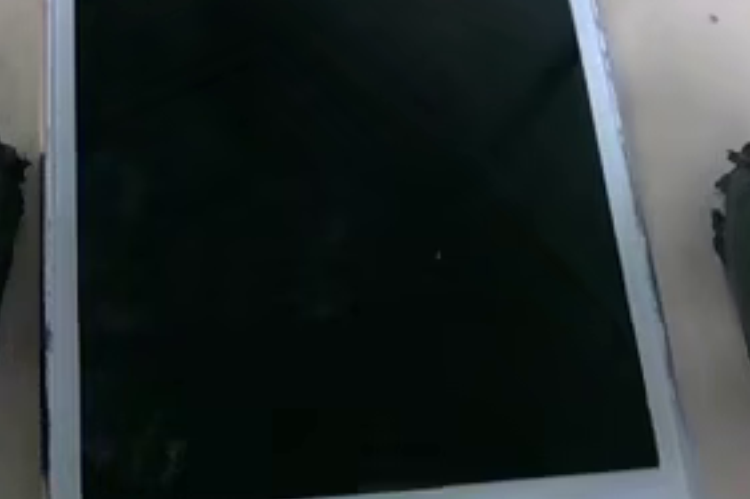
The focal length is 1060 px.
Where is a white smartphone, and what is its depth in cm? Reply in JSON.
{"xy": [340, 134], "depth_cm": 9.9}
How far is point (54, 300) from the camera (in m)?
0.091
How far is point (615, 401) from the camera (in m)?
0.091
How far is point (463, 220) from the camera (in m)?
0.097
